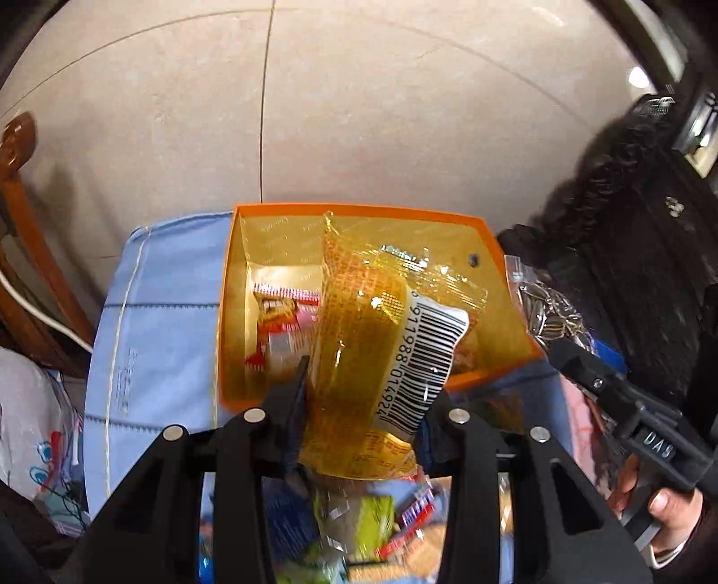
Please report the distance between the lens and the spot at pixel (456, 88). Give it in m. 0.249
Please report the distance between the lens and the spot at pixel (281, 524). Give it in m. 0.184
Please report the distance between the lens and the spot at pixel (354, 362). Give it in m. 0.076
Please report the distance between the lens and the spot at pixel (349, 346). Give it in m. 0.076
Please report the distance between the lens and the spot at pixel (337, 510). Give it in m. 0.199
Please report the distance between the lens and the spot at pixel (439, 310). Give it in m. 0.073
